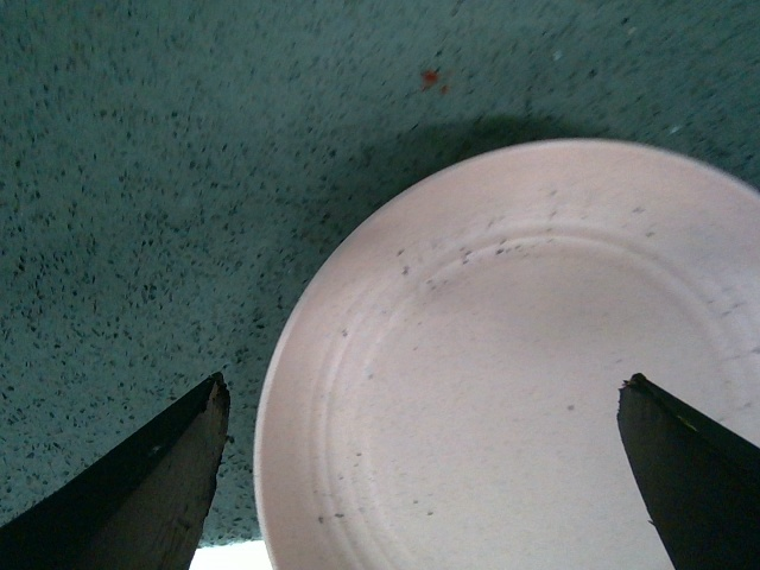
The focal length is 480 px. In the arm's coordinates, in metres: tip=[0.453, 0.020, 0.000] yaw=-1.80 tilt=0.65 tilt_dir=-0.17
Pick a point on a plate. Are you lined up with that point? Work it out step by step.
Plate: pixel (453, 361)
Where the gripper would land, going straight down: (408, 374)
Error right in the image ≈ 0.017 m
Error up in the image ≈ 0.005 m
Image right, in the arm's axes = (cos(yaw), sin(yaw)) = (cos(-1.80), sin(-1.80)) = (-0.227, -0.974)
Image up, in the arm's axes = (-sin(yaw), cos(yaw)) = (0.974, -0.227)
Move = error right × image right + error up × image up = 0.017 × (-0.227, -0.974) + 0.005 × (0.974, -0.227) = (0.001, -0.018) m
Target = tip + move = (0.453, 0.020) + (0.001, -0.018) = (0.454, 0.002) m
Length of the move = √(0.001² + (-0.018)²) = 0.018 m
Lined up (within 0.02 m)? 0.018 < 0.02, so yes
